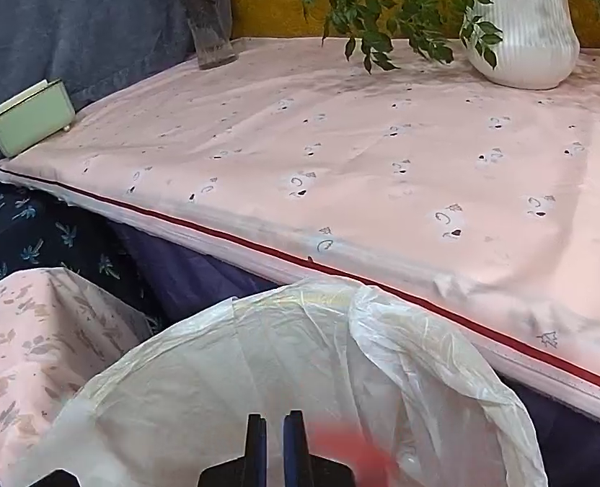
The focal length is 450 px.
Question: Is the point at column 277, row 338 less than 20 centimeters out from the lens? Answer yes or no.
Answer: no

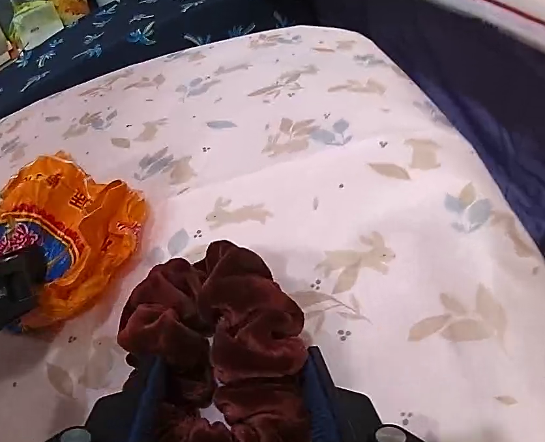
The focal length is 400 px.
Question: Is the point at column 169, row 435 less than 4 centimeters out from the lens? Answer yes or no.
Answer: no

